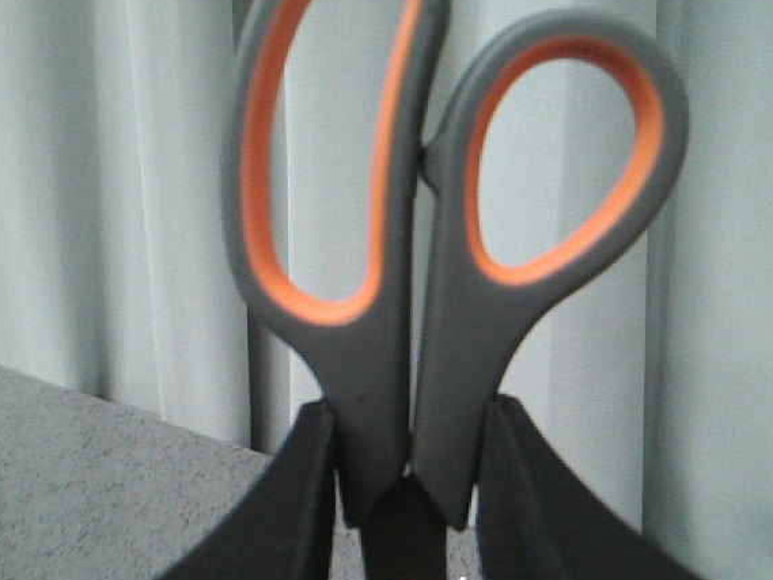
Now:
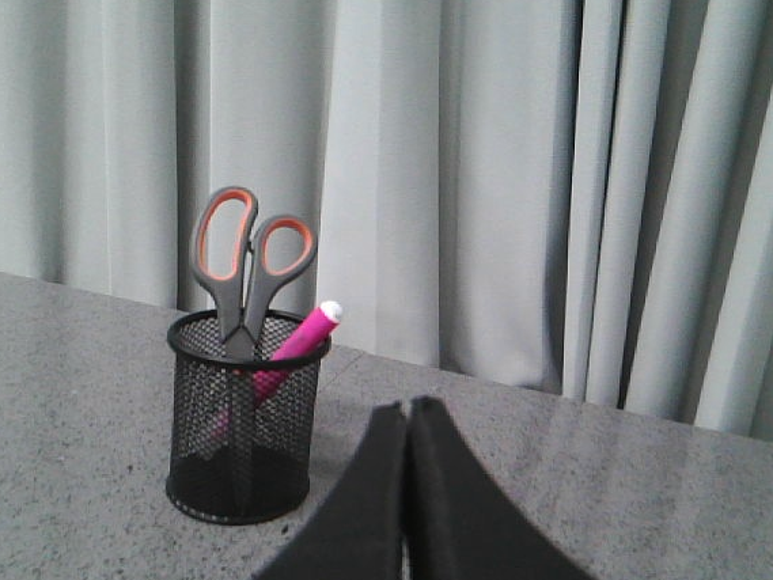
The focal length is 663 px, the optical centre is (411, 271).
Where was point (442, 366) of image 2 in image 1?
hidden
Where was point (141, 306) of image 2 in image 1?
[202, 440]
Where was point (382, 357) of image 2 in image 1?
hidden
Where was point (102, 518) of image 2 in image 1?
out of view
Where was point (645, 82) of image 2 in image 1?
out of view
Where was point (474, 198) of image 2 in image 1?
[701, 320]
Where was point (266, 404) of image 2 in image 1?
out of view
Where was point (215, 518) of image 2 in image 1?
out of view
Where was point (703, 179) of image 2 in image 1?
out of view
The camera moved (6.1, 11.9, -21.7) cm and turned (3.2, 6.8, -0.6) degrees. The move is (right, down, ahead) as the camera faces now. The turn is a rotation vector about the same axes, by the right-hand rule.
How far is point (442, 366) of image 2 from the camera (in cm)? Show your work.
Same point in image 1: hidden, so can't triangulate
Depth by eye ~ 65.1 cm
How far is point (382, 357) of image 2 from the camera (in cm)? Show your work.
Same point in image 1: hidden, so can't triangulate
Depth by eye ~ 62.8 cm
